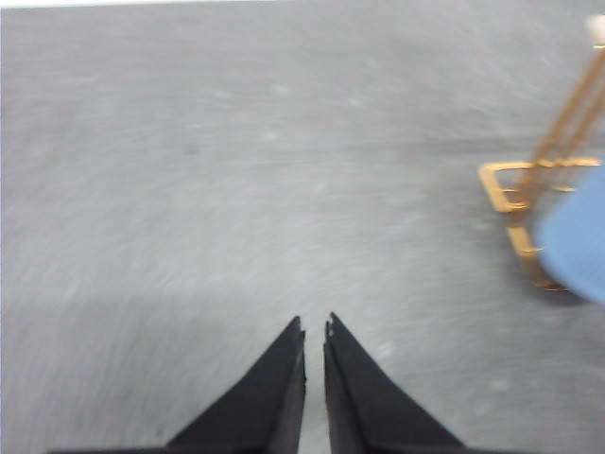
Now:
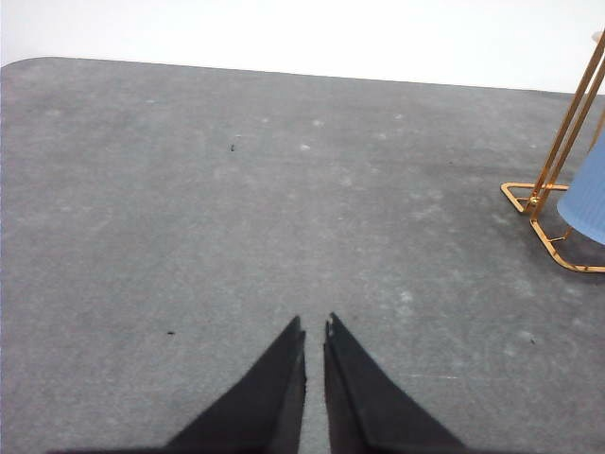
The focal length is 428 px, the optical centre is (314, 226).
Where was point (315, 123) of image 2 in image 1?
[278, 91]
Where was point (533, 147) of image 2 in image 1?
[522, 97]
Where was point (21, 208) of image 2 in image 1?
out of view
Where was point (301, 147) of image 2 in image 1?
[266, 136]
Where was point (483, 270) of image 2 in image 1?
[460, 302]
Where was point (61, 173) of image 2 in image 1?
[13, 223]
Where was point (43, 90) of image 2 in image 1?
out of view
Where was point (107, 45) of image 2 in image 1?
out of view
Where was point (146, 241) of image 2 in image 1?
[120, 314]
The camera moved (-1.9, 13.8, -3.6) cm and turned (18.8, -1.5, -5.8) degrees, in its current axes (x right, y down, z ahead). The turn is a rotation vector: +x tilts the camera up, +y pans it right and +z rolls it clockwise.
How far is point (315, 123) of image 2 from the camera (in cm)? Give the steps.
Match in image 1: (278, 91)
Lens distortion: small
With the camera's turn undone = (278, 91) rotated by (-18.8, 1.5, 5.8) degrees = (297, 233)
Parallax in y = 233 − 123 = 110 px
Pixels from centre = 233 − 226 = 7 px
Depth = (focal length × move down − pixels from centre × move ahead) / parallax = (428 × 13.8 − 7 × (-3.6)) / 110 = (5906.4 − (-25.2)) / 110 = 5931.6 / 110 = 53.9 cm
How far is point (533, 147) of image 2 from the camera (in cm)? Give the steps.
Match in image 1: (522, 97)
Lens distortion: small
With the camera's turn undone = (522, 97) rotated by (-18.8, 1.5, 5.8) degrees = (533, 262)
Parallax in y = 262 − 147 = 115 px
Pixels from centre = 262 − 226 = 36 px
Depth = (focal length × move down − pixels from centre × move ahead) / parallax = (428 × 13.8 − 36 × (-3.6)) / 115 = (5906.4 − (-129.6)) / 115 = 6036 / 115 = 52.5 cm
